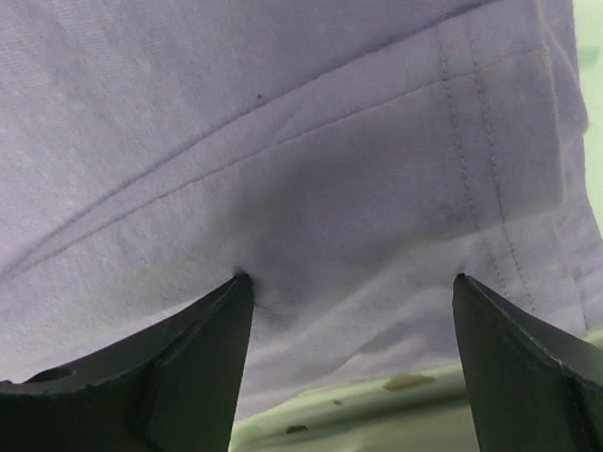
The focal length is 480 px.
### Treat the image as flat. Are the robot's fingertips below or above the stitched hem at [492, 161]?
below

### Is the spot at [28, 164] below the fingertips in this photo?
no

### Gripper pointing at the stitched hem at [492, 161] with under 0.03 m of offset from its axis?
no

